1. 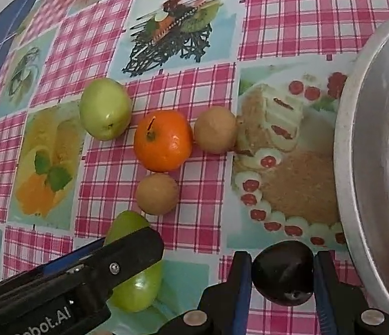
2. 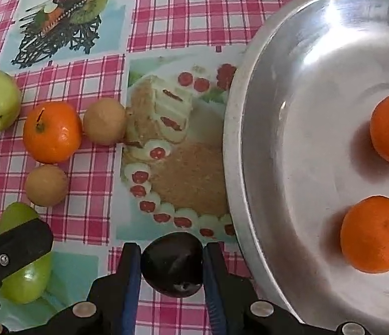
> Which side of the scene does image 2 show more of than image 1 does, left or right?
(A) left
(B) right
B
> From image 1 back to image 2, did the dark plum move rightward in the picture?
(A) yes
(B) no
B
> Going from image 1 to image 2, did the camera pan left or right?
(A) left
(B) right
B
